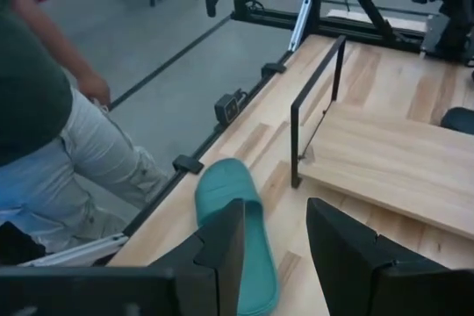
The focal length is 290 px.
* **the teal slide at (227, 185) side-to-side offset:** 4.4 centimetres left
* **depth of the teal slide at (227, 185):** 44.7 centimetres
